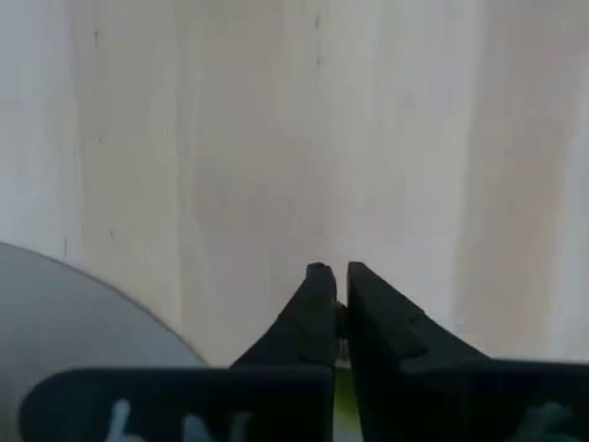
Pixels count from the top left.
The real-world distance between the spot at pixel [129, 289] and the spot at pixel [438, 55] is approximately 188 millimetres.
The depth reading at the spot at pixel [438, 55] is 184 millimetres.
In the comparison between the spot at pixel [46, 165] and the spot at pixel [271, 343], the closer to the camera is the spot at pixel [271, 343].
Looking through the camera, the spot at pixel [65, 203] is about 193 millimetres away.
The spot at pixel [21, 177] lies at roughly 190 millimetres from the camera.
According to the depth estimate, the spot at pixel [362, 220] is 196 millimetres from the camera.
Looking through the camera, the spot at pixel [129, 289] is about 200 millimetres away.
